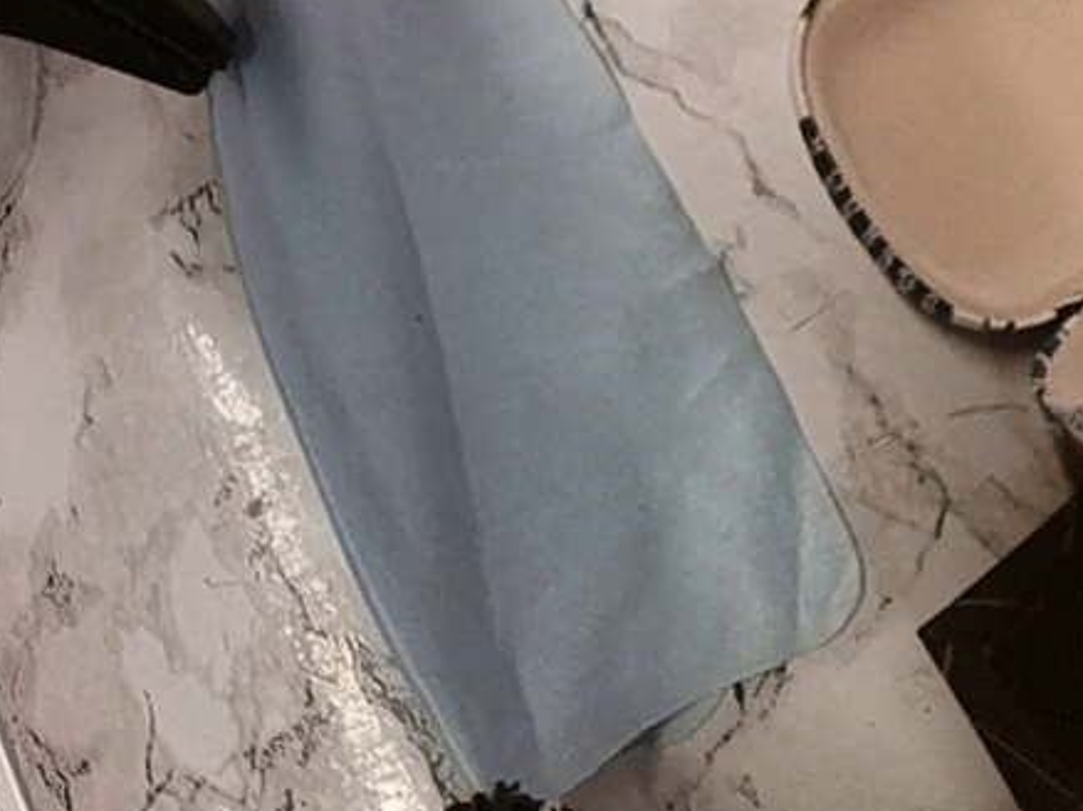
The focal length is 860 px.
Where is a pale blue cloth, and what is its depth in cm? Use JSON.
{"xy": [589, 525], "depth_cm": 12.0}
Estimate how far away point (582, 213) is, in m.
0.128
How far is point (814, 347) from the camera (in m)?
0.124
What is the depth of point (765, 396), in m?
0.121
